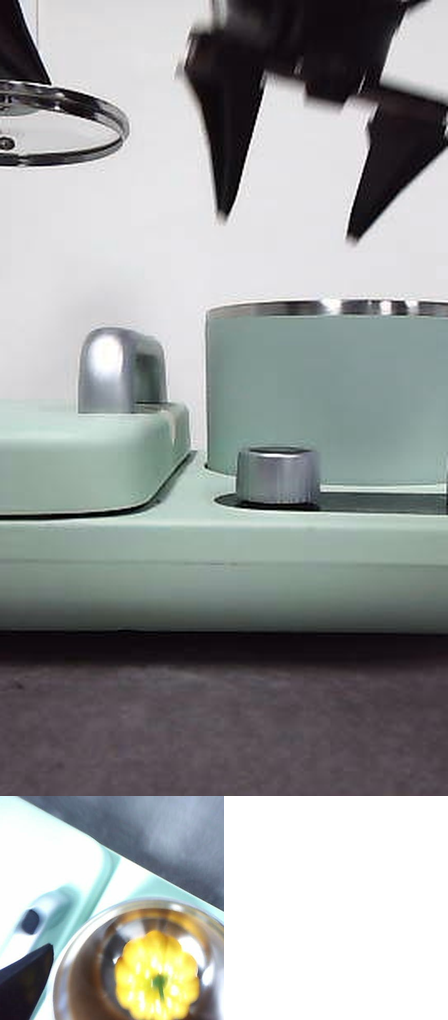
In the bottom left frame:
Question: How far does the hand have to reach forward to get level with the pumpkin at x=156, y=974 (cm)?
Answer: Still 6.0 cm.

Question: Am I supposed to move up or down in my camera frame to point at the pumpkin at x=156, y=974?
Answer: The gripper should go down.

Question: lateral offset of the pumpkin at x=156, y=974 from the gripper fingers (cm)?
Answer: About 1.4 cm right, I think.

